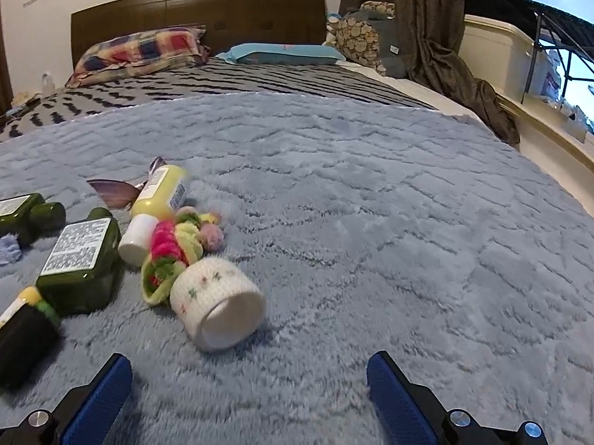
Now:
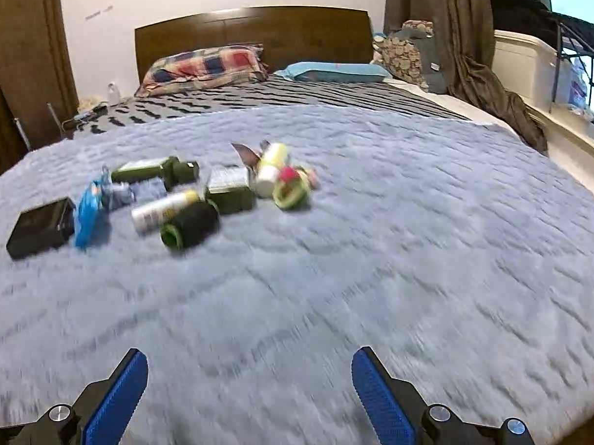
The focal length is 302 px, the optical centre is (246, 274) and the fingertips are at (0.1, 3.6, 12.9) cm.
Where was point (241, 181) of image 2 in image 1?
[88, 257]
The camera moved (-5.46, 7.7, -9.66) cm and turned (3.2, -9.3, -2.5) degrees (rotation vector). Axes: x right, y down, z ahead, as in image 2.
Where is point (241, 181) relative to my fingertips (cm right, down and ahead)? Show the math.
In image 1: (88, 257)
Lens distortion: too large to triangulate
Depth by eye ~ 25.5 cm
Right of the camera ~ -0.4 cm
Down from the camera ~ -8.2 cm
From the fingertips = (right, down, depth) - fingertips = (-0.4, -8.2, 25.5) - (0.1, 3.6, 12.9) = (-0.5, -11.8, 12.6) cm
If I closed now, would that point be between the fingertips? no
